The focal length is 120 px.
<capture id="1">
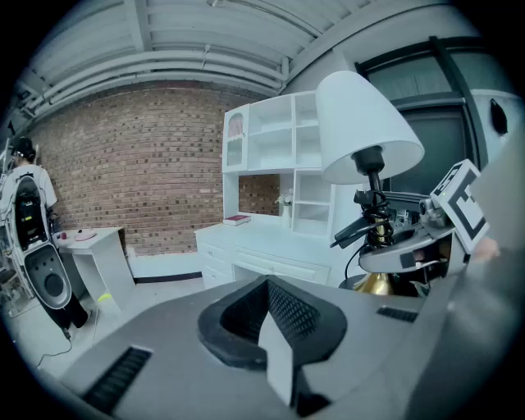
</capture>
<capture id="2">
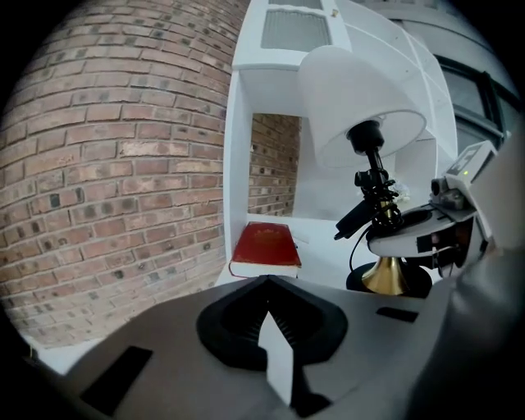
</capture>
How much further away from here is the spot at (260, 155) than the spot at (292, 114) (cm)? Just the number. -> 23.4
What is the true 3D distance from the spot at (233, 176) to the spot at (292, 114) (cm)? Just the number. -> 36.7
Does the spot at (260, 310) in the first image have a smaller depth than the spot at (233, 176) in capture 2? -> yep
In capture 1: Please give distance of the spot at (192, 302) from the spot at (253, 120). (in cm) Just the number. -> 129.4
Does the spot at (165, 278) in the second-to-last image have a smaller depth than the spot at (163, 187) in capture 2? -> nope
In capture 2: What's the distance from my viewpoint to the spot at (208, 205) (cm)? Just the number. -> 49.0
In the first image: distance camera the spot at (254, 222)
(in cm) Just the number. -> 124.0
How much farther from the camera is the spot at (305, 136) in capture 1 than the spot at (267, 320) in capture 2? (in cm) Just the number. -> 72.8
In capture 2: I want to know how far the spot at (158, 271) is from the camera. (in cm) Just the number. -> 37.1
